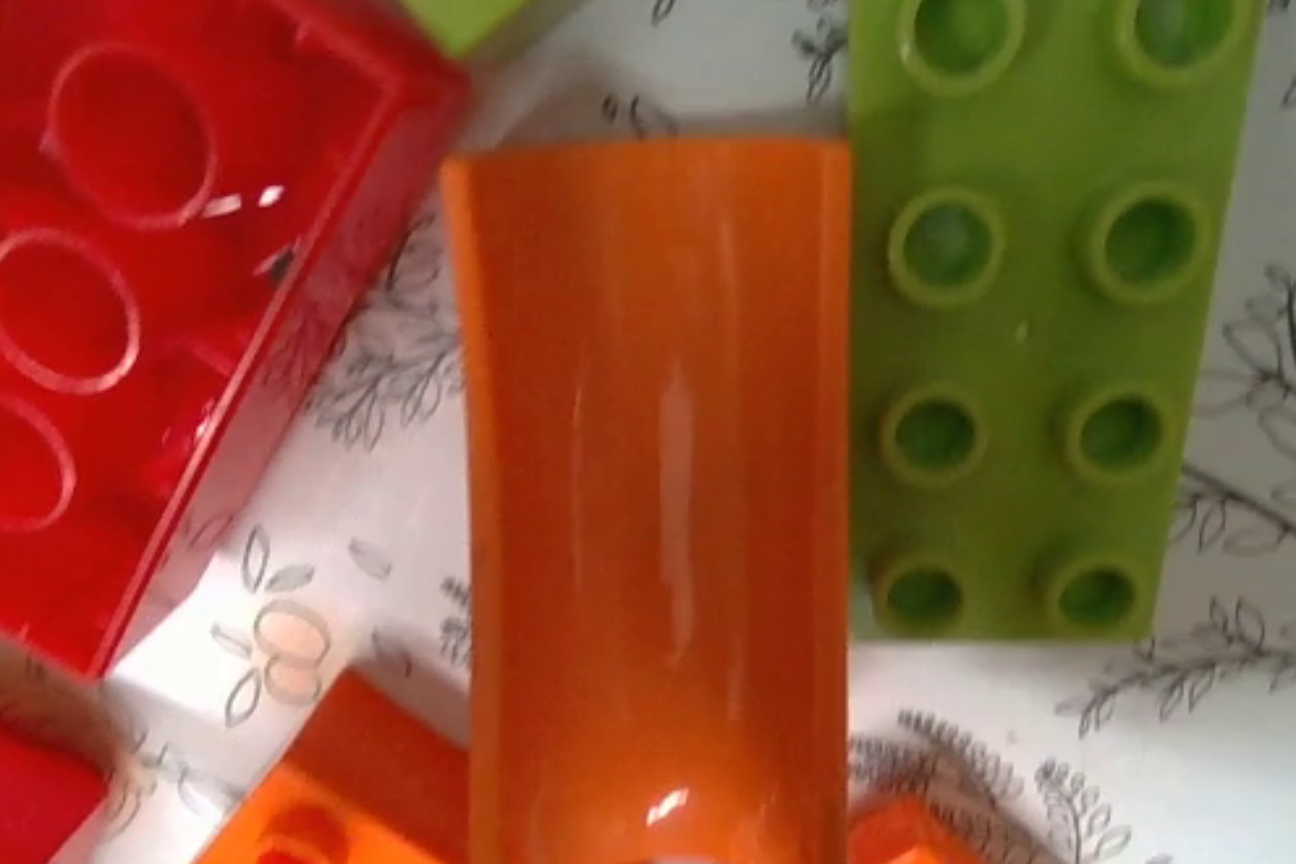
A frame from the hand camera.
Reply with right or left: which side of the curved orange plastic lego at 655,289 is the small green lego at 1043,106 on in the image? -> right
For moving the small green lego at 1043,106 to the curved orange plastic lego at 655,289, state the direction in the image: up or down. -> down
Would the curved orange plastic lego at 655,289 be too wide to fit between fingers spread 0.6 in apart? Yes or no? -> yes
